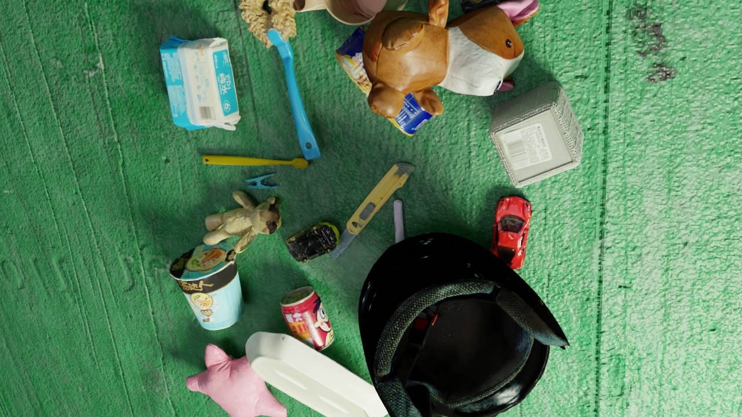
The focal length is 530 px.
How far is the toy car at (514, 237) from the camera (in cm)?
72.3
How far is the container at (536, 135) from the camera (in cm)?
62.5
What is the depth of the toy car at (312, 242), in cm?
83.5
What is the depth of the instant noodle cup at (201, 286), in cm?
89.7
